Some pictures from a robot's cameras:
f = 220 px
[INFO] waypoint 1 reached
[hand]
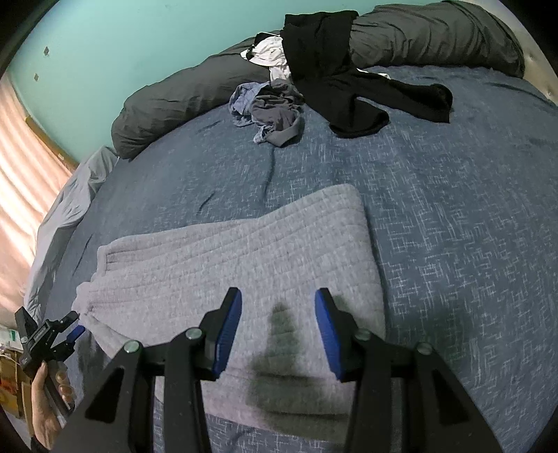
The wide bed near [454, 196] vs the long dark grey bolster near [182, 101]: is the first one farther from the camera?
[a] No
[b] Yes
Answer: [a] No
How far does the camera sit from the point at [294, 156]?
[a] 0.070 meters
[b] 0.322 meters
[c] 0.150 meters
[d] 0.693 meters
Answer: [b] 0.322 meters
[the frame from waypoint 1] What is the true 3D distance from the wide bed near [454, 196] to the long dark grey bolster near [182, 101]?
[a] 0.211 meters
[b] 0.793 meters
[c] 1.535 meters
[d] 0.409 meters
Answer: [b] 0.793 meters
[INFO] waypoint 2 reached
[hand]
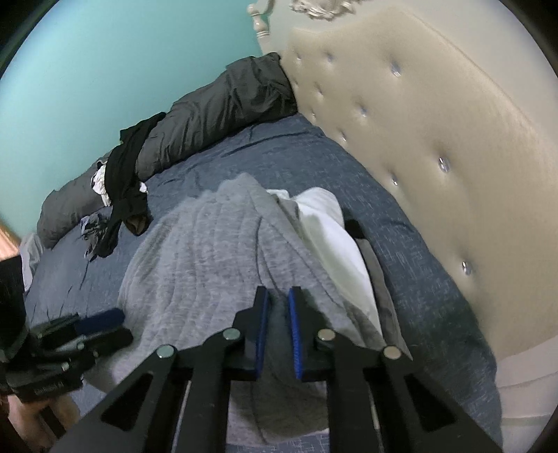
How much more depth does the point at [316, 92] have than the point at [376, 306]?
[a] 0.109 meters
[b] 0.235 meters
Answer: [b] 0.235 meters
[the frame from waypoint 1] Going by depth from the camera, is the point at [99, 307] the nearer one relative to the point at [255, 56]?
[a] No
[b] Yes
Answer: [b] Yes
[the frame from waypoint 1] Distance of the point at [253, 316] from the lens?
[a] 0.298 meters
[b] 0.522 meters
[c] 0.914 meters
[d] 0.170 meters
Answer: [d] 0.170 meters
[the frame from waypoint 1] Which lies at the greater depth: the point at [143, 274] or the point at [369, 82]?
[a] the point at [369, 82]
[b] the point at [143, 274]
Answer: [a] the point at [369, 82]
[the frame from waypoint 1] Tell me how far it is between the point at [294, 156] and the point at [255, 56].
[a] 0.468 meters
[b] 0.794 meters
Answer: [a] 0.468 meters
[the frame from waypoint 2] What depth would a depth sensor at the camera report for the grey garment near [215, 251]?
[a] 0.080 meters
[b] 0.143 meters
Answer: [b] 0.143 meters
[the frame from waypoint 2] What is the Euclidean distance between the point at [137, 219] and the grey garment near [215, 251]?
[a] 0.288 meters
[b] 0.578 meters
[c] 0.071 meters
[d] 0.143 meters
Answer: [b] 0.578 meters
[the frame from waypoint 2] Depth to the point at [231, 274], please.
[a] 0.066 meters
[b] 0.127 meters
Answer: [b] 0.127 meters
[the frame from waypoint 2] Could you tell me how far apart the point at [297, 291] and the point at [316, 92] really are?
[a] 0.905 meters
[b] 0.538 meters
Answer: [b] 0.538 meters
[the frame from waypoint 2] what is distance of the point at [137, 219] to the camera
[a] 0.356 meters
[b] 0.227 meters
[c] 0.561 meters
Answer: [c] 0.561 meters
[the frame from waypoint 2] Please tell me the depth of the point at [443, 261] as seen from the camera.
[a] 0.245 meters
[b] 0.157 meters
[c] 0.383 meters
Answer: [a] 0.245 meters
